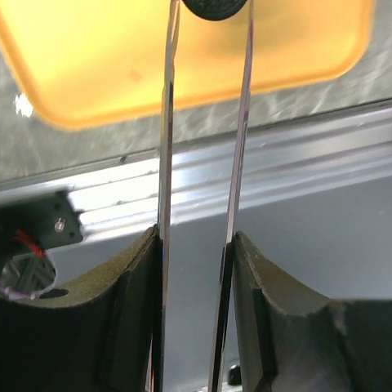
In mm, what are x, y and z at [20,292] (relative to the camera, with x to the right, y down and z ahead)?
(-221, 122, 409)

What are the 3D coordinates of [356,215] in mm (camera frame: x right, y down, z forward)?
(211, 26, 409)

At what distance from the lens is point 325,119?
33.3 cm

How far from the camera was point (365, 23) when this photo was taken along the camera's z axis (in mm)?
274

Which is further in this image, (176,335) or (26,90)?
(176,335)

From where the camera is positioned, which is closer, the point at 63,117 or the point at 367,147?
the point at 63,117

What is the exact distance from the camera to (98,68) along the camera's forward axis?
281 millimetres

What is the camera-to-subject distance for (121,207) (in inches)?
14.40

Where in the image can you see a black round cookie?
[215,6]

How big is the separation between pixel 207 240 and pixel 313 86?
0.705ft

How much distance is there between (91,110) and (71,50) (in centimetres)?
5.3

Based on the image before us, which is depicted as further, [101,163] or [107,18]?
[101,163]

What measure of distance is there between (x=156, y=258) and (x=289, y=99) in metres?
0.251

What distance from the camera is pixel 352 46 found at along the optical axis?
0.947ft

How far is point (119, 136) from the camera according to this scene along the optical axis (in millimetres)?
322

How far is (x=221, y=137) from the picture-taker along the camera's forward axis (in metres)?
0.333

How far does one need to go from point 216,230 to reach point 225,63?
0.196m

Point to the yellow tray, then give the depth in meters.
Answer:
[113,57], 0.278 meters

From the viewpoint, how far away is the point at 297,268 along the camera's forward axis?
45.1 centimetres
